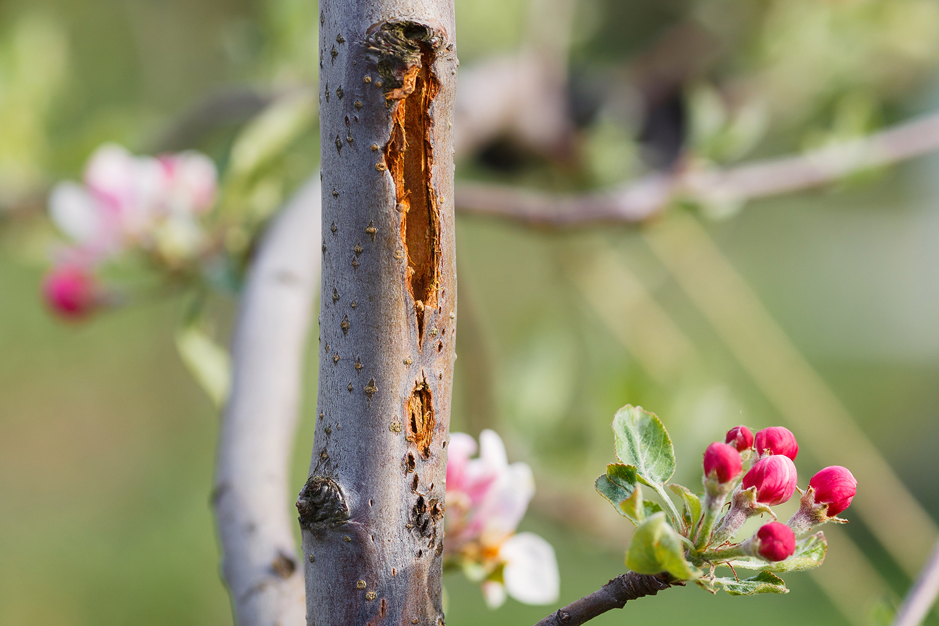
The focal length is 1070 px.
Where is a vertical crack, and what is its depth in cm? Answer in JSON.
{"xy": [411, 152], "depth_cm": 22.6}
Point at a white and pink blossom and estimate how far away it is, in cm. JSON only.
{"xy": [495, 524], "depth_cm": 29.8}
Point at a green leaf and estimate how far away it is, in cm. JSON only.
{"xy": [794, 562], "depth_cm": 22.2}
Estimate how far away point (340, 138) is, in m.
0.23
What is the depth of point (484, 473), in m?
0.30
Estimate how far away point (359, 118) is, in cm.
22.3
